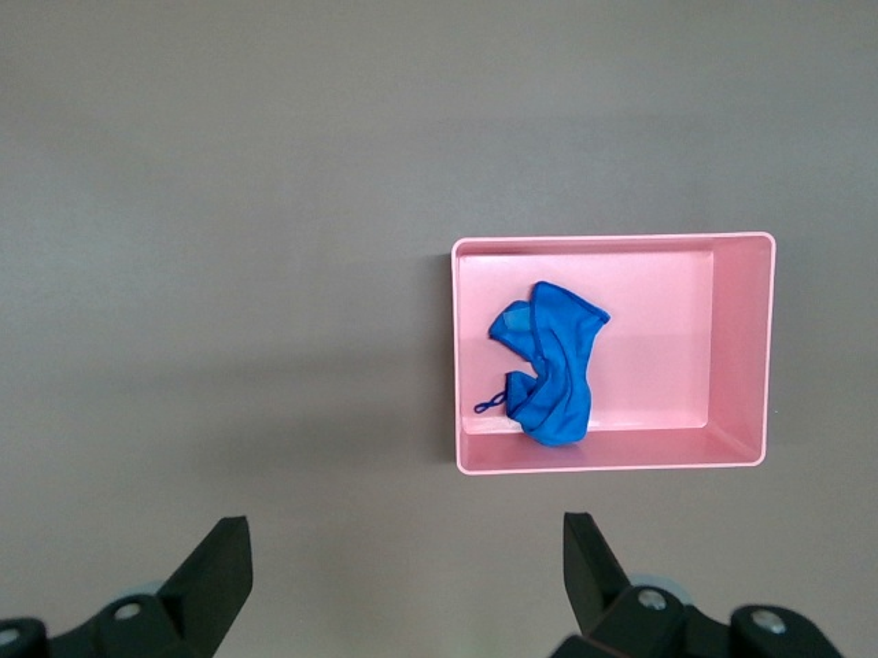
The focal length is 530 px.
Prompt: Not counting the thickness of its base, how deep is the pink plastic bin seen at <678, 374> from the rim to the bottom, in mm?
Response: 89 mm

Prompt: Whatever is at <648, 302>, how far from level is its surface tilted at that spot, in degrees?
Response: 0 deg

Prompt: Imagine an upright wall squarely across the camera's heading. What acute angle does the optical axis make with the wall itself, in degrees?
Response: 7 deg

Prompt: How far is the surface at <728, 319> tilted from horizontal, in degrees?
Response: 82 deg

